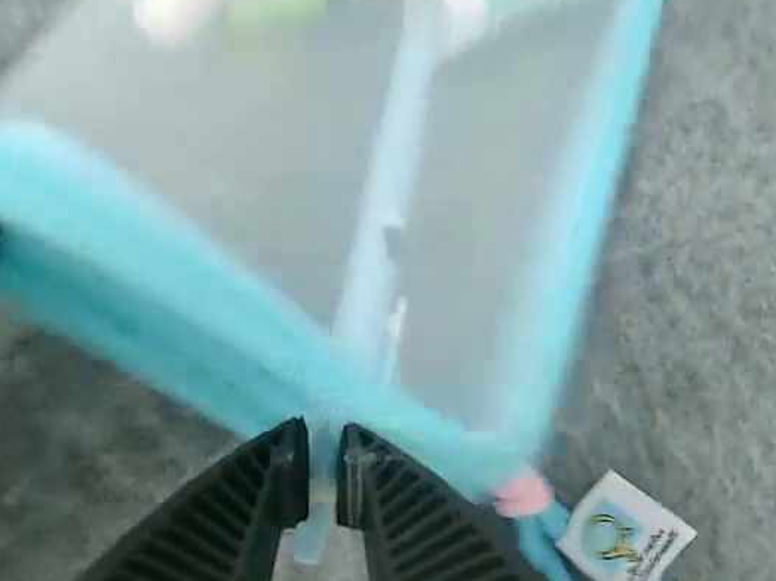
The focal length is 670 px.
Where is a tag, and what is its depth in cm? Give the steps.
Location: (623, 537)
Endpoints: (576, 506), (664, 570)
Span in the image = sqrt((664 - 576)^2 + (570 - 506)^2) = 109 px
Actual span: about 3.3 cm
Distance = focal length * actual span / span in the image = 670 * 3.3 / 109 = 20.3 cm
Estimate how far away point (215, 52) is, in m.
0.190
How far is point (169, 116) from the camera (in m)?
0.182
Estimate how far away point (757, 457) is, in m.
0.208
